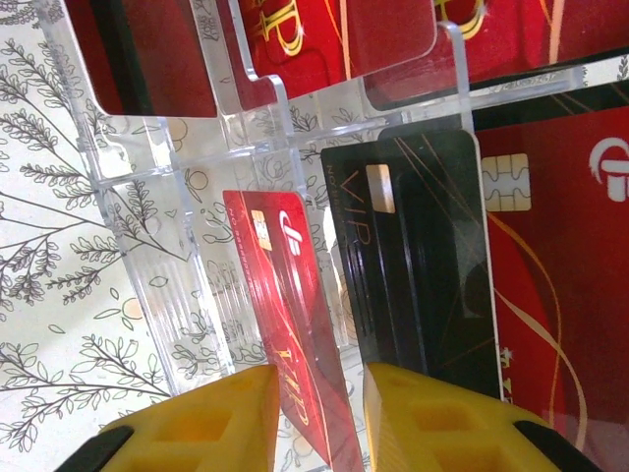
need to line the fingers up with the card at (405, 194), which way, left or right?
right
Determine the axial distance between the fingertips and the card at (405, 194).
Something like 0.8 centimetres.
